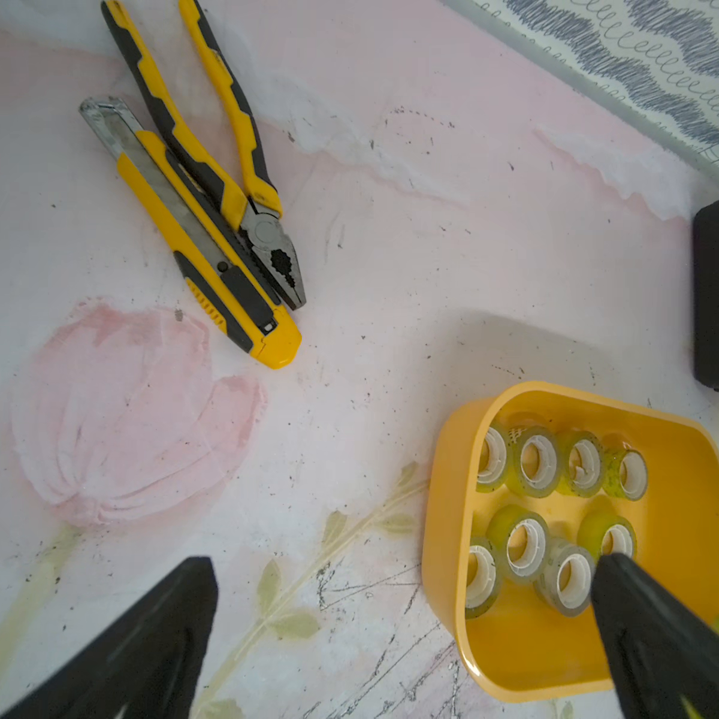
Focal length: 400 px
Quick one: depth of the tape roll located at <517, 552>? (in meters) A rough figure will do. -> About 0.30 m
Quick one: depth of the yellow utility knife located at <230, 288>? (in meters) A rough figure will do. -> About 0.22 m
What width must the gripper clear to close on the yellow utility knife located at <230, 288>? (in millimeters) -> About 30 mm
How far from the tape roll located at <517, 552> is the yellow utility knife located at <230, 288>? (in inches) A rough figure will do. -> About 10 in
